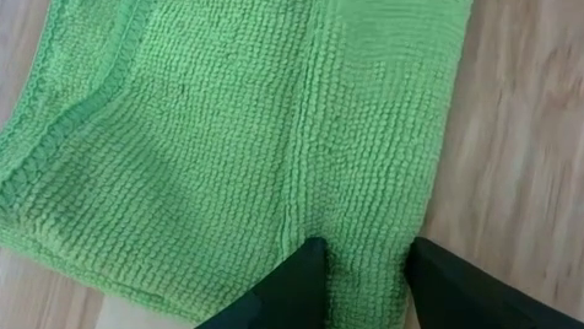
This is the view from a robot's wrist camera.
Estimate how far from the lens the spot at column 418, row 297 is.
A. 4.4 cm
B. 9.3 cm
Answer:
B
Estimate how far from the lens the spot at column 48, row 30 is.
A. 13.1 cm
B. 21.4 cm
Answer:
A
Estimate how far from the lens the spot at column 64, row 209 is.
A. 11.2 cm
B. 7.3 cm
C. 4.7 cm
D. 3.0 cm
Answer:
A
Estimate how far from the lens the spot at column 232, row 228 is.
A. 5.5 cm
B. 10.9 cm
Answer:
B
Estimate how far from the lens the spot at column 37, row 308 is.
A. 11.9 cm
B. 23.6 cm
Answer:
A
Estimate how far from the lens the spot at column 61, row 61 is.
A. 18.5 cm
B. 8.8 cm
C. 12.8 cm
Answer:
C
